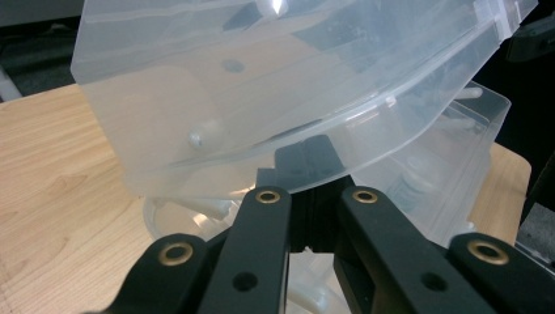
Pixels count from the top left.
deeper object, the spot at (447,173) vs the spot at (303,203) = spot at (447,173)
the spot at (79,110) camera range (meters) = 0.39
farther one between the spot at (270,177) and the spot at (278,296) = spot at (270,177)
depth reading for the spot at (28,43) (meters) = 1.59
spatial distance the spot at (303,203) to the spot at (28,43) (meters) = 2.16
